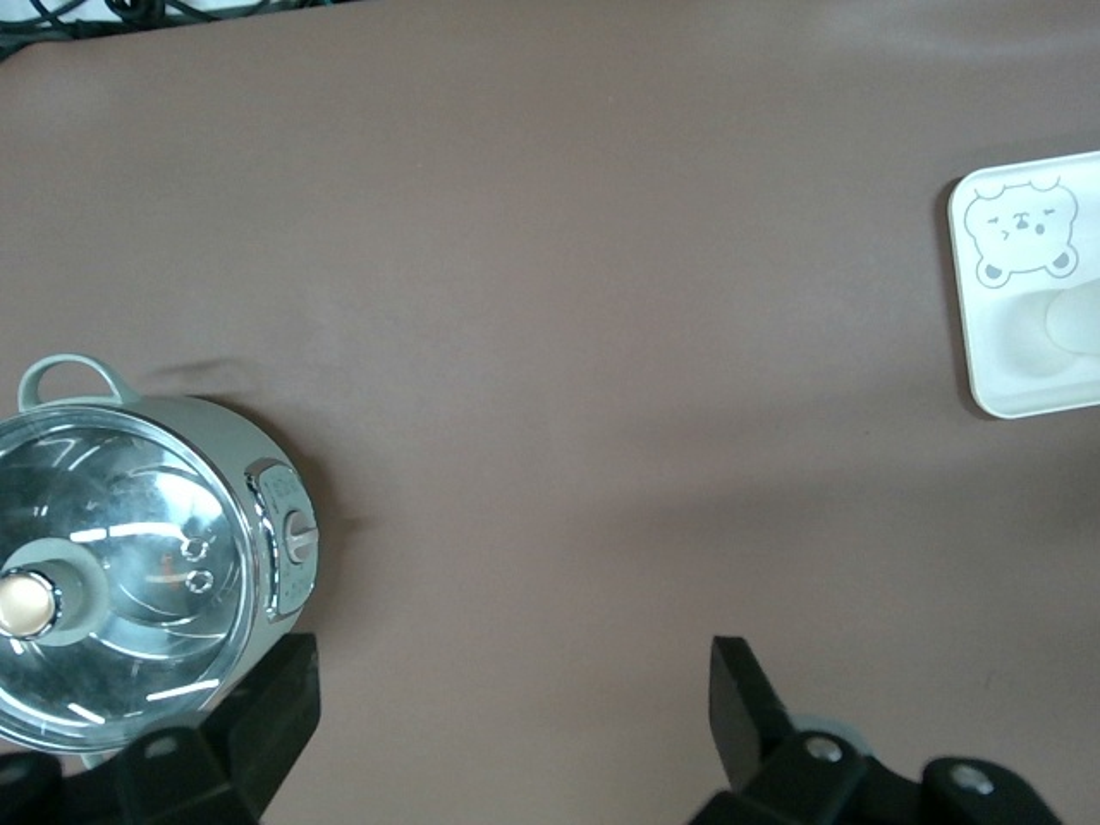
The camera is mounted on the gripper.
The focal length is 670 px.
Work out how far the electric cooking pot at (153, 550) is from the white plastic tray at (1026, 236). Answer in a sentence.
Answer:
I get 79.0 centimetres.
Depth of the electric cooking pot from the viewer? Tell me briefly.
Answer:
52.5 centimetres or so.
